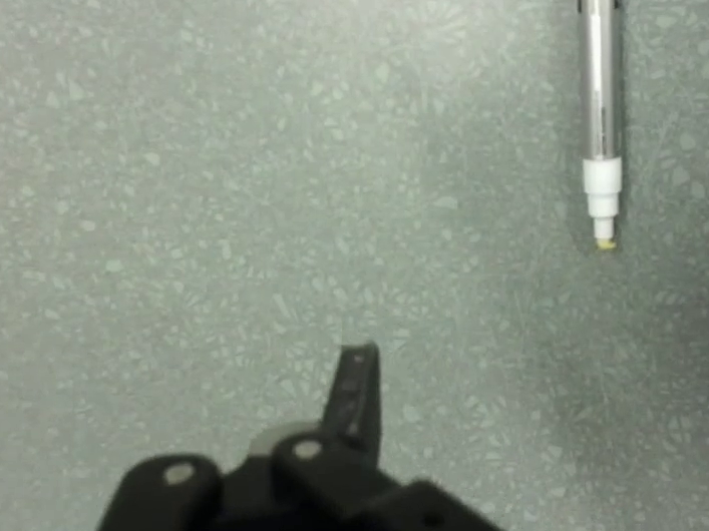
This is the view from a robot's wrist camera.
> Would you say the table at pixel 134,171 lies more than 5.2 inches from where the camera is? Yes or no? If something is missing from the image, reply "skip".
yes
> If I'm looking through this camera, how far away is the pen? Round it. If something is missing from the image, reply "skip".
About 8 inches.
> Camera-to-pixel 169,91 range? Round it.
The depth is 10 inches.
